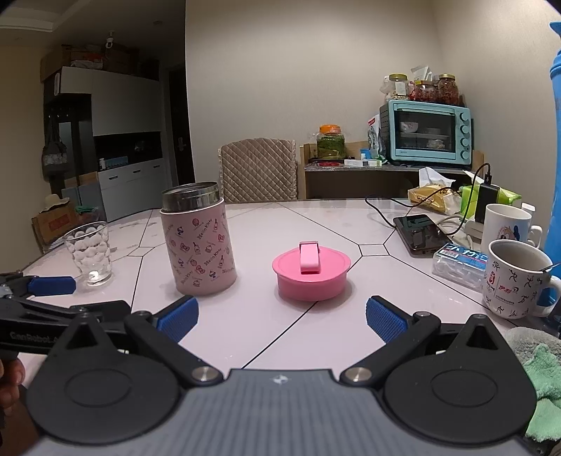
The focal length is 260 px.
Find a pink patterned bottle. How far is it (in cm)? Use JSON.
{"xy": [198, 242], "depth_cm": 28.4}
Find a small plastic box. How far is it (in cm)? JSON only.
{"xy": [459, 262], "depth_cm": 26.8}
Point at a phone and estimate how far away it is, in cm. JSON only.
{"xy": [419, 233], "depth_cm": 40.0}
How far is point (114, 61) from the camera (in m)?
1.78
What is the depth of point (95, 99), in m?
1.73
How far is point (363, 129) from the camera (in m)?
1.29
